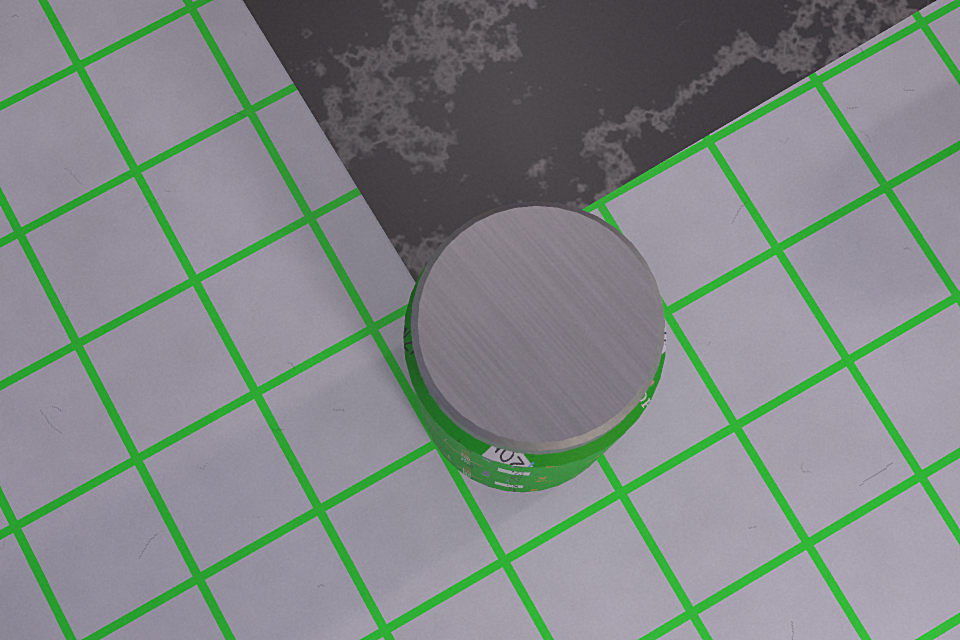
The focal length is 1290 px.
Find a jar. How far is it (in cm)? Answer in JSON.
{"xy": [533, 343], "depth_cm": 35.1}
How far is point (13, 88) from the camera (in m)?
0.511
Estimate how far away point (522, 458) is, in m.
0.362
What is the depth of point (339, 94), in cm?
51.0
